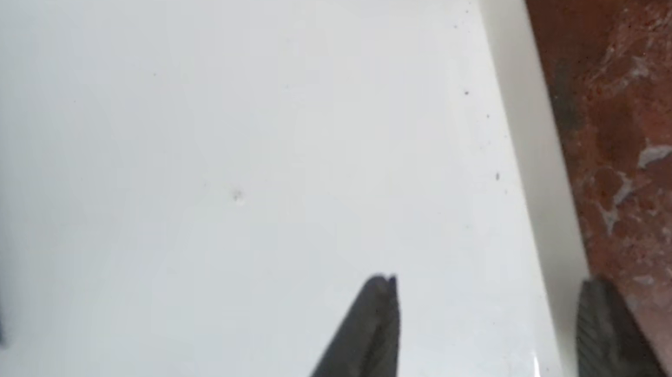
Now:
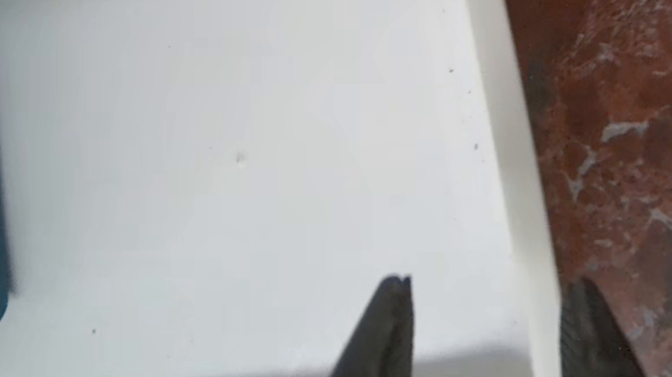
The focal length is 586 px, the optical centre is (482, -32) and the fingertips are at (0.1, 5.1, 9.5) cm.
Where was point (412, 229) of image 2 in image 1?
[426, 268]
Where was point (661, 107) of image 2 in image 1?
out of view
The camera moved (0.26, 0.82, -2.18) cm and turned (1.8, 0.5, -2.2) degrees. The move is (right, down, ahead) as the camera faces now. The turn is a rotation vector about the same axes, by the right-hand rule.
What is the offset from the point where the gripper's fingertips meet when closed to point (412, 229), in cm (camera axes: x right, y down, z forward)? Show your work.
Match in image 1: (426, 268)
Lens distortion: small
Corrected for the turn = (426, 268) rotated by (-1.8, -0.5, 2.2) degrees = (408, 289)
Disparity in y = 289 - 229 = 60 px
Pixels from centre = 289 - (-32) = 321 px
Depth = (focal length × move down - pixels from centre × move ahead) / disparity = (586 × 0.82 - 321 × (-2.18)) / 60 = (480.52 - (-699.78)) / 60 = 1180.3 / 60 = 19.7 cm
Right of the camera ≈ -2.4 cm
Down from the camera ≈ 8.2 cm
From the fingertips = (right, down, depth) - fingertips = (-2.4, 8.2, 19.7) - (0.1, 5.1, 9.5) = (-2.5, 3.1, 10.2) cm
Would closing now pinch that exact spot? no
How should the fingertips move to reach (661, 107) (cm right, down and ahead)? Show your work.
Match in image 1: out of view, so can't triangulate
Estimated depth ≈ 18.4 cm
Right of the camera ≈ 5.6 cm
Down from the camera ≈ 4.1 cm
From the fingertips = (right, down, depth) - fingertips = (5.6, 4.1, 18.4) - (0.1, 5.1, 9.5) = (5.5, -1.0, 8.9) cm
Would closing now pinch that exact spot? no
